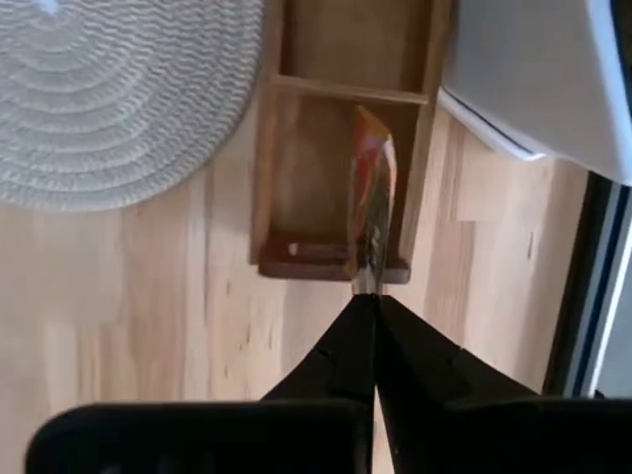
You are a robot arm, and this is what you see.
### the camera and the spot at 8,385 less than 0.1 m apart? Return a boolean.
False

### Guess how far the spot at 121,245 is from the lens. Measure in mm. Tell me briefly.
The distance between the lens and the spot at 121,245 is 238 mm.

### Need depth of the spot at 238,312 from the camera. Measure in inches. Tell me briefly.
The distance from the camera to the spot at 238,312 is 10.0 in.

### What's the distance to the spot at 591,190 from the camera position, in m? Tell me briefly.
Seen from the camera, the spot at 591,190 lies at a depth of 0.255 m.

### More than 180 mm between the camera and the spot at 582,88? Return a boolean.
False

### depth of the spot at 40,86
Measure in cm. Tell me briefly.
The spot at 40,86 has a depth from the camera of 21.2 cm.

